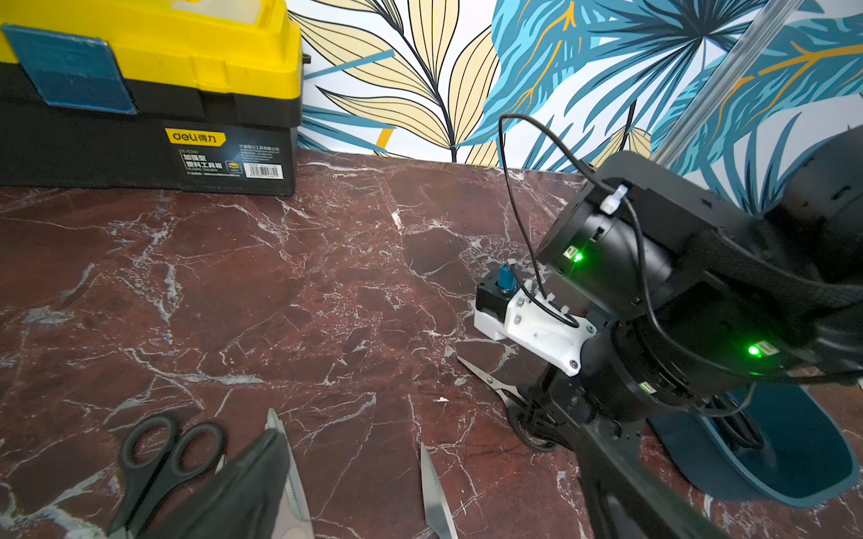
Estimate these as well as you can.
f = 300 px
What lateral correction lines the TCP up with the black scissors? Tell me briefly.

0.188 m left, approximately.

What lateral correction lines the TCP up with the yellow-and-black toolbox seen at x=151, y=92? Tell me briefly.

0.262 m left, approximately.

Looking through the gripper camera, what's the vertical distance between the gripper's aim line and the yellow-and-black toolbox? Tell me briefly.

Target offset 0.098 m up.

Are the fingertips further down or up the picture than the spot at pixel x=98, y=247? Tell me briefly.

In the picture, the fingertips appear further down.

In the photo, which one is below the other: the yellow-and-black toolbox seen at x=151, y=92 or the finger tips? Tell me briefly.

The finger tips appear below the yellow-and-black toolbox seen at x=151, y=92 in the photo.

